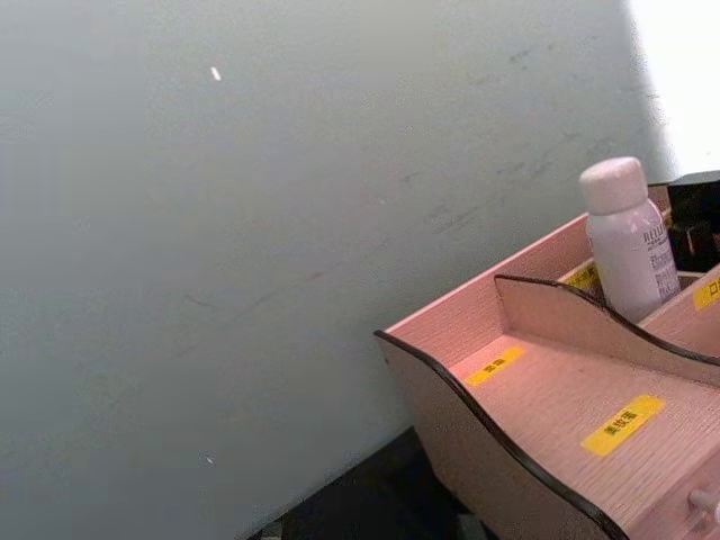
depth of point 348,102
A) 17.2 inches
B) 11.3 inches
A
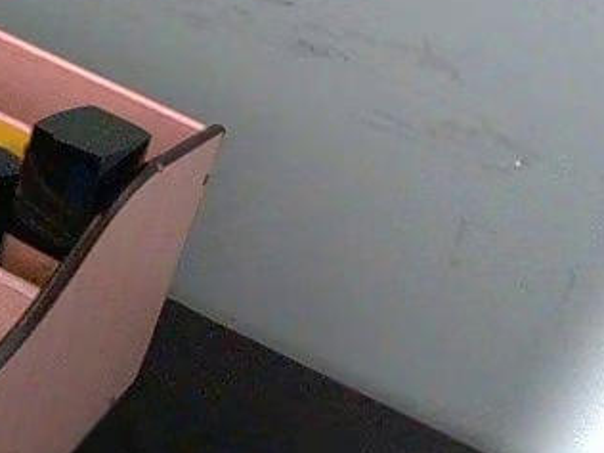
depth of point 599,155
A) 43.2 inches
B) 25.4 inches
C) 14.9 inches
C
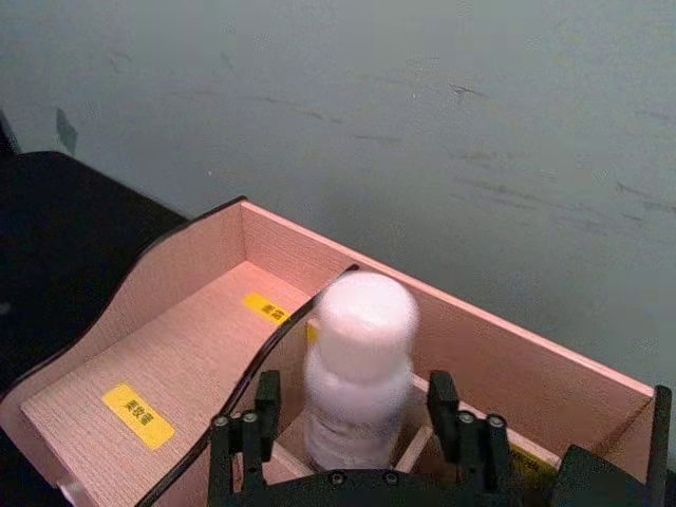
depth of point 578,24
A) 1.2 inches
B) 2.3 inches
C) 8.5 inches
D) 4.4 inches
C
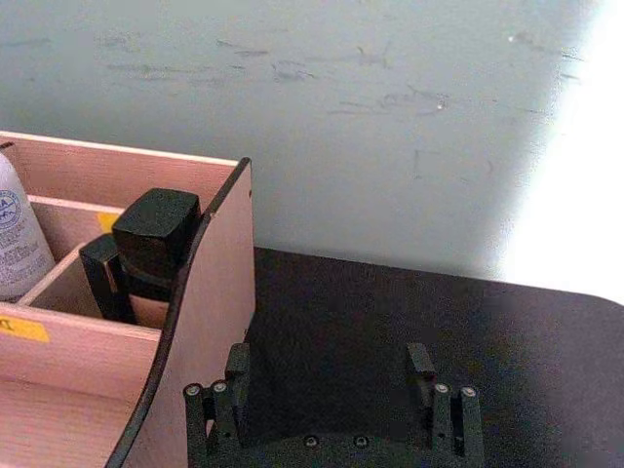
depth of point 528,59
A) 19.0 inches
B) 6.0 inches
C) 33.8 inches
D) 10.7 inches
D
